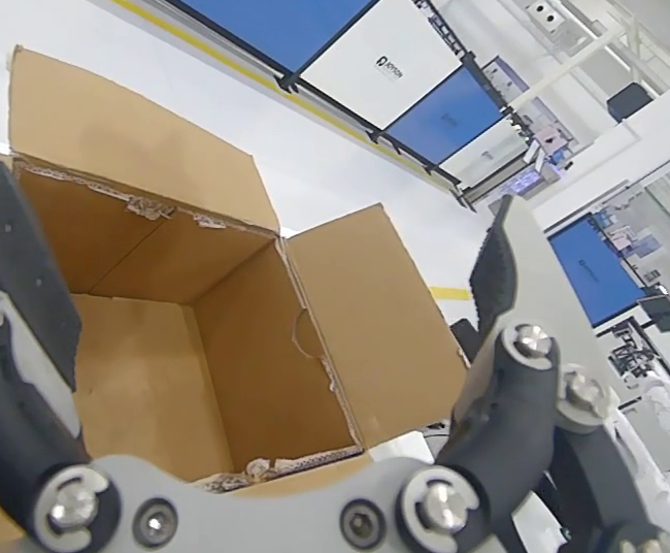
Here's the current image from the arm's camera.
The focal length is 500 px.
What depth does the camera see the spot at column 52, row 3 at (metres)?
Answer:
Around 1.665 metres.
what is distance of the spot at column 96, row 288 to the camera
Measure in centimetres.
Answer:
Around 49.6 centimetres.
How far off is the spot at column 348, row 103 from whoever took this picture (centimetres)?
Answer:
Around 381.4 centimetres.
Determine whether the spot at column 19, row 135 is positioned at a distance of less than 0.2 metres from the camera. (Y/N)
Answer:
N.
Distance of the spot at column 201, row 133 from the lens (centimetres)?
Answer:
Around 52.2 centimetres.
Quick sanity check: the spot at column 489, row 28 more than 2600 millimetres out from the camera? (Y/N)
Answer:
Y.
